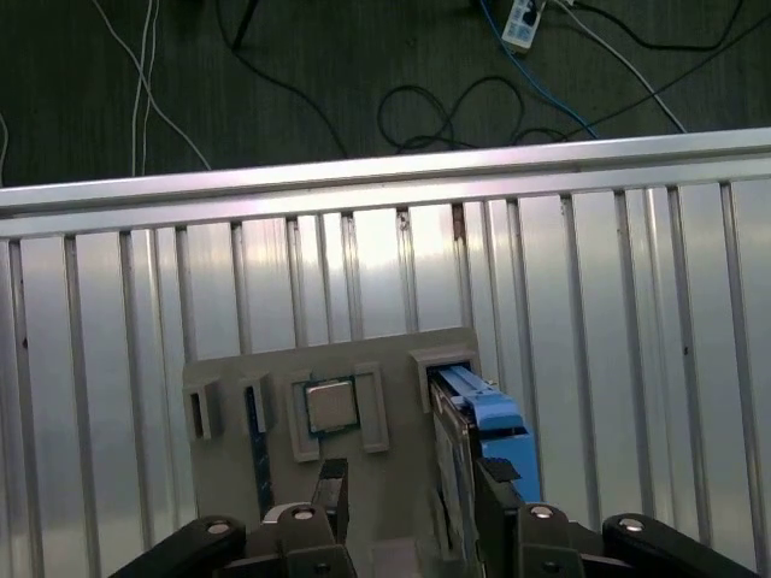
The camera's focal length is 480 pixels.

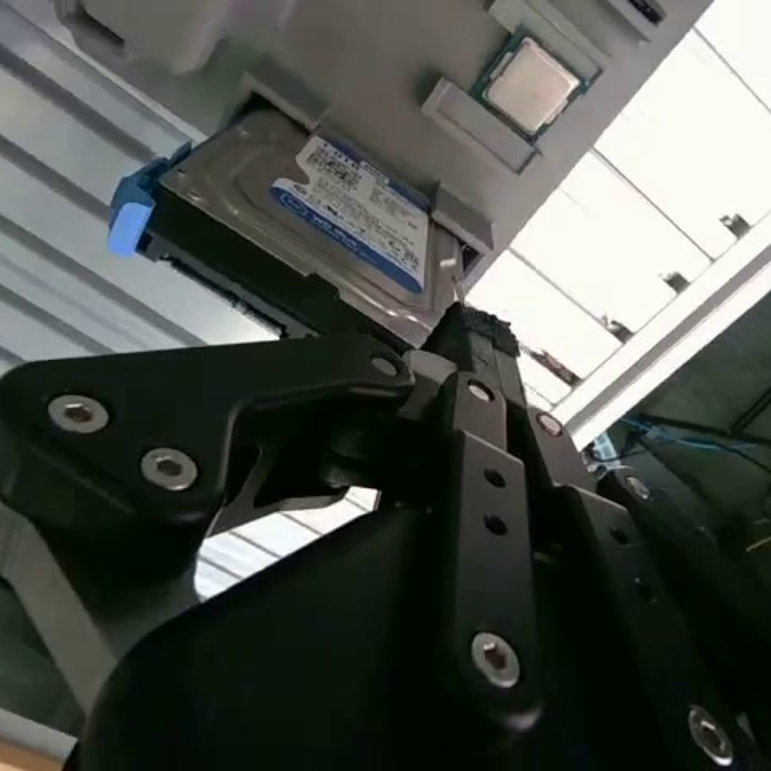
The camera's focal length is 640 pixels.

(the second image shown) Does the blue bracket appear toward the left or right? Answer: Left
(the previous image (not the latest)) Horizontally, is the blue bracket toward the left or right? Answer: Right
